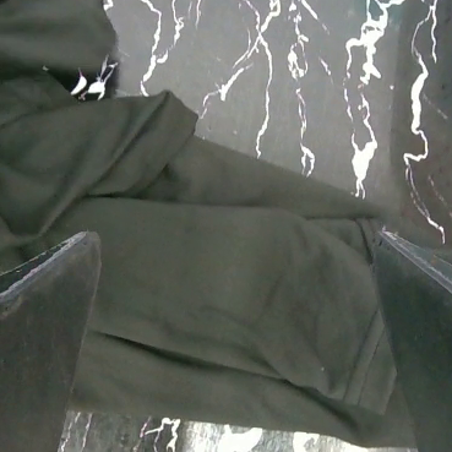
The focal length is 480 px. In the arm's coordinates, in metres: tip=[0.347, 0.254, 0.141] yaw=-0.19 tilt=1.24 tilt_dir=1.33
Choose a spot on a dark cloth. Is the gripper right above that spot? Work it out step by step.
Dark cloth: at (237, 317)
Spot straight below the gripper: (202, 294)
Gap right in the picture ≈ 0.019 m
Gap up in the picture ≈ -0.012 m
Picture right, in the arm's axes = (cos(yaw), sin(yaw)) = (cos(-0.19), sin(-0.19)) = (0.982, -0.189)
Picture up, in the arm's axes = (-sin(yaw), cos(yaw)) = (0.189, 0.982)
Move = gap right × picture right + gap up × picture up = 0.019 × (0.982, -0.189) + (-0.012) × (0.189, 0.982) = (0.016, -0.015) m
Goal = tip + move = (0.347, 0.254) + (0.016, -0.015) = (0.363, 0.239) m
Length of the move = √(0.016² + (-0.015)²) = 0.022 m
Lined up (within 0.02 m)? 0.022 ≥ 0.02, so no
